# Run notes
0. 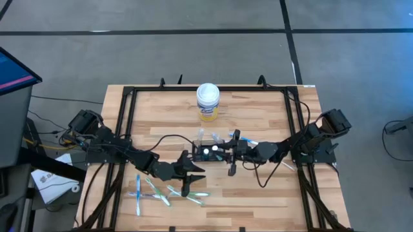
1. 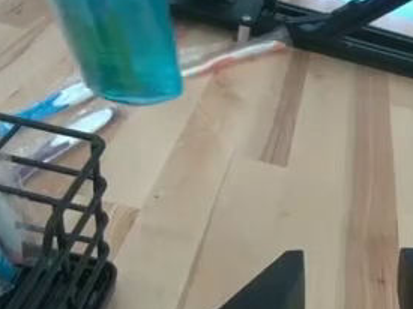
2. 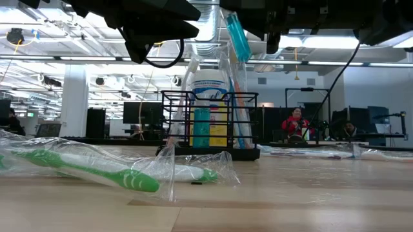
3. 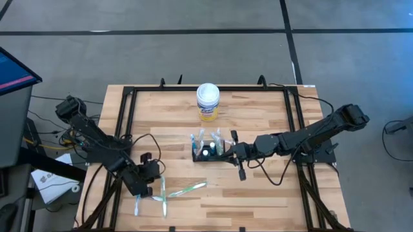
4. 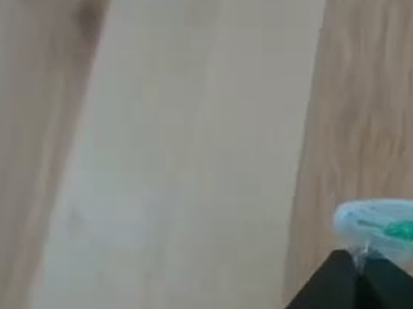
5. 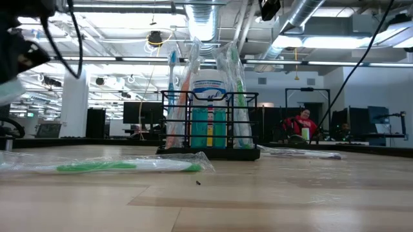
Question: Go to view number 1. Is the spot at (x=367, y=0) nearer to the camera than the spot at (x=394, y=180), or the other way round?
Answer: I'd say the spot at (x=394, y=180).

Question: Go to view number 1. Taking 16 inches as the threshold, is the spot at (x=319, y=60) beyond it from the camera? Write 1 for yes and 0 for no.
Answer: 1

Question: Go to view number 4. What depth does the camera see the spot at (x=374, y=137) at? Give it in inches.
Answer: The spot at (x=374, y=137) sits about 7.3 inches away.

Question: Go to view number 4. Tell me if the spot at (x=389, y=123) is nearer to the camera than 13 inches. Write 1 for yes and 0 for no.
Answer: 1

